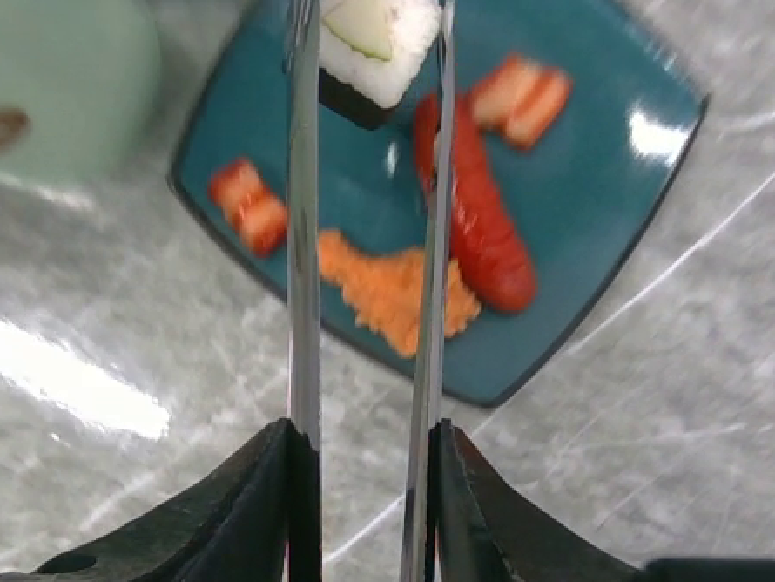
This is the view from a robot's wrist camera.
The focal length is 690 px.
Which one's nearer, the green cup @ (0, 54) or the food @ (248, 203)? It's the green cup.
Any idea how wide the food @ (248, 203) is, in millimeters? Looks like 20 mm.
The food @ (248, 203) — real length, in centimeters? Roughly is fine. around 4 cm
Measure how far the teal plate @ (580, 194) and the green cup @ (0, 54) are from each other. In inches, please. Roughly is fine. Roughly 9 in in a straight line.
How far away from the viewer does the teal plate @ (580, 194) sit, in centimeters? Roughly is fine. Estimated at 30 cm.
